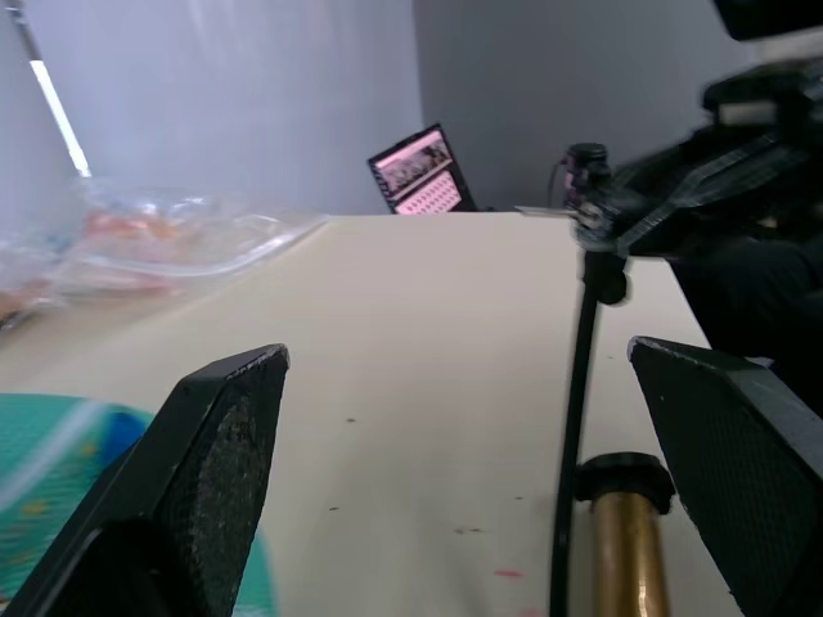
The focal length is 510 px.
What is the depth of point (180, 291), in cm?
48.9
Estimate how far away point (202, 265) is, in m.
0.509
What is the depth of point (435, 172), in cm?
111.9
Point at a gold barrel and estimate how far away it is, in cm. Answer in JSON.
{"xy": [630, 559], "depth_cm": 19.9}
